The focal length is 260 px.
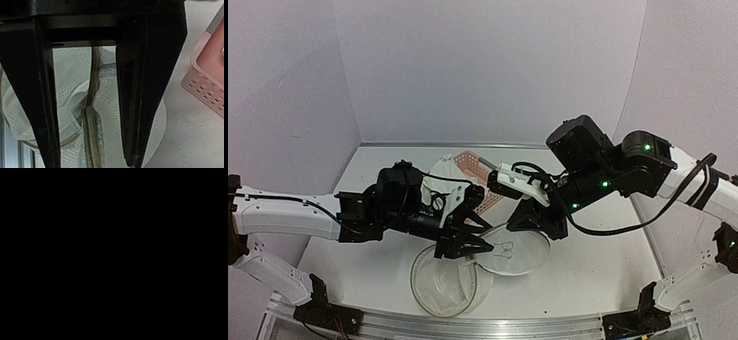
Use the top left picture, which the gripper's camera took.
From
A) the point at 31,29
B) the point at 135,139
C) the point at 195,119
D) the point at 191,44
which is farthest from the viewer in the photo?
the point at 191,44

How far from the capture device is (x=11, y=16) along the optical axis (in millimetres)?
105

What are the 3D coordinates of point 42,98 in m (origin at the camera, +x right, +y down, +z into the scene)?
(-0.030, 0.006, 0.110)

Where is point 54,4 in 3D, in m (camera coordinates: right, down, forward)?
(-0.023, -0.033, 0.102)

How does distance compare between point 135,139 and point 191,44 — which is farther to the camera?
point 191,44

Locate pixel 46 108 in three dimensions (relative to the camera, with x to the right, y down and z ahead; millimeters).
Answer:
(-29, 11, 112)

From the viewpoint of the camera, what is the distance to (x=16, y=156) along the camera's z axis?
0.34m

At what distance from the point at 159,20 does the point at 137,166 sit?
75mm

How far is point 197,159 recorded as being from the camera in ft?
1.21

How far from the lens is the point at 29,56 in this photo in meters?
0.10

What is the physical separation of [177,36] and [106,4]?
3.4cm

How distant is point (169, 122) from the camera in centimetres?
38.5

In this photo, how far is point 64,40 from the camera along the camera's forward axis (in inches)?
5.54

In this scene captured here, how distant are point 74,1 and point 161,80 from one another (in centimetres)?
5.2

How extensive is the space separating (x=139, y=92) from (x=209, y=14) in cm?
41.8

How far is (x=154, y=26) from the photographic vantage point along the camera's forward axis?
0.357 ft

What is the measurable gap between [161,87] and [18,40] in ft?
0.22

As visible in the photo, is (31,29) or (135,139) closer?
(31,29)

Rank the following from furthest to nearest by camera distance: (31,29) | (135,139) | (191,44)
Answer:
(191,44), (135,139), (31,29)

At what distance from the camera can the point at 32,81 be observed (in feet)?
0.35

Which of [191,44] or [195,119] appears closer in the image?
[195,119]

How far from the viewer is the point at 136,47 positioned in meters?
0.12

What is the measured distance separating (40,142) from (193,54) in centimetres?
27.3
